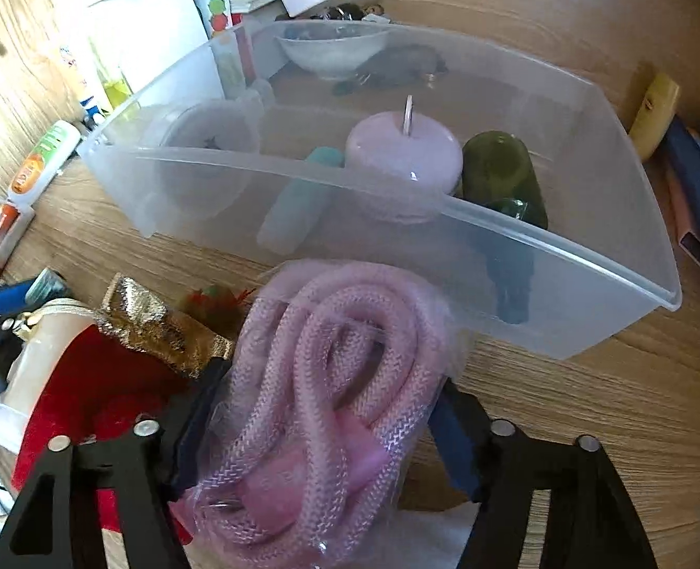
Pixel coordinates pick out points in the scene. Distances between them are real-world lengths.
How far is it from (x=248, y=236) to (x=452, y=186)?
96 millimetres

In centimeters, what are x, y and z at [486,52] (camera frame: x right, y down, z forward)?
(8.8, -14.1, 14.8)

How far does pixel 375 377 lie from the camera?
91 mm

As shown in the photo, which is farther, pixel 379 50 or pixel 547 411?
pixel 379 50

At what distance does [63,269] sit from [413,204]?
23.9cm

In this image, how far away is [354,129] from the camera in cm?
15.3

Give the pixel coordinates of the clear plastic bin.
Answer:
(563, 254)

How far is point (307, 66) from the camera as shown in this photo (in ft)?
0.668

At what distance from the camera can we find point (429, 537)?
0.308 feet

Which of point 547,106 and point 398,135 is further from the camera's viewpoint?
point 547,106

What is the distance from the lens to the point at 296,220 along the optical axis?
110 mm

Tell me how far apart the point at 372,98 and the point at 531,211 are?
154 millimetres

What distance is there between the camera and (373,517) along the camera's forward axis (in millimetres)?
76

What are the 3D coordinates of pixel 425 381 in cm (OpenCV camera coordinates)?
(2.2, 2.8, 8.9)

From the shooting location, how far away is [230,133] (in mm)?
157

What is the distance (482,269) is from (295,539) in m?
0.097

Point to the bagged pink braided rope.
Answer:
(322, 395)

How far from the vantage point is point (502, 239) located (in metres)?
0.079
